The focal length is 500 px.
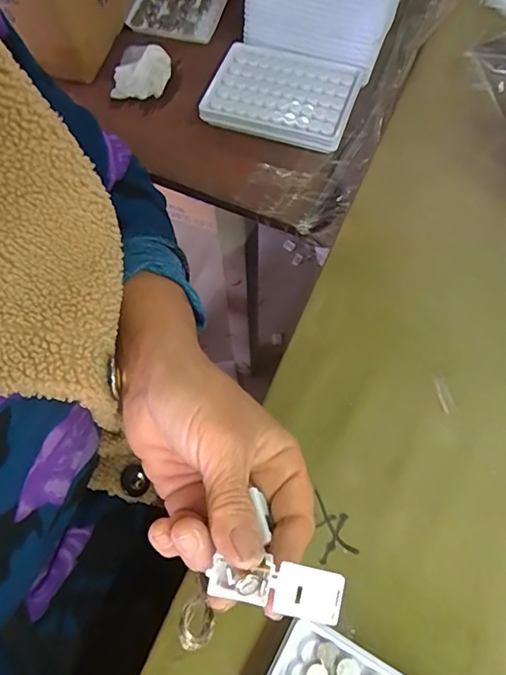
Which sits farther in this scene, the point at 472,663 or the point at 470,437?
the point at 470,437

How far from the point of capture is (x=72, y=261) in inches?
10.73

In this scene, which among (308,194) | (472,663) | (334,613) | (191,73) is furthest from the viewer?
(191,73)

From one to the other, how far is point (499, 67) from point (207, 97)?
24.8 cm

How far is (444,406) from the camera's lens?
12.60 inches

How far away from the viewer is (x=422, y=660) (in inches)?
10.64

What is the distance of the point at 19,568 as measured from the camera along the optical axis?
11.40 inches

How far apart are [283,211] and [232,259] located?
23.9 centimetres

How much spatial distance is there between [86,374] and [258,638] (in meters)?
0.171

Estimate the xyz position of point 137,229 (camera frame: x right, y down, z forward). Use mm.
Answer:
(-79, -74, 340)

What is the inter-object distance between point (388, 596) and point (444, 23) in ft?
1.552

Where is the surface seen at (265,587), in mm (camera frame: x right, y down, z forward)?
(5, 106, 211)

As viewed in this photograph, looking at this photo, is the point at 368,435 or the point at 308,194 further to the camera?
the point at 308,194

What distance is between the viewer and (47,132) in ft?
0.753

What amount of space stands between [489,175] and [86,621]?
449 mm

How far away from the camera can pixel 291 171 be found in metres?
0.441

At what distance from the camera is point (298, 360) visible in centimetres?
33.2

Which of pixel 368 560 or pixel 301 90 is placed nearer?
pixel 368 560

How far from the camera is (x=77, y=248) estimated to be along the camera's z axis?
0.898 feet

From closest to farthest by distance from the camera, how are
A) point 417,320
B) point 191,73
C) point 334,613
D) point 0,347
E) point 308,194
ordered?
point 334,613 → point 0,347 → point 417,320 → point 308,194 → point 191,73

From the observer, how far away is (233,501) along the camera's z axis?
0.717ft

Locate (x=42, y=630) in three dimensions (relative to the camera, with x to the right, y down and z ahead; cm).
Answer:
(-14.3, 19.9, 33.8)

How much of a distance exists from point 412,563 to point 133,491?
0.683ft
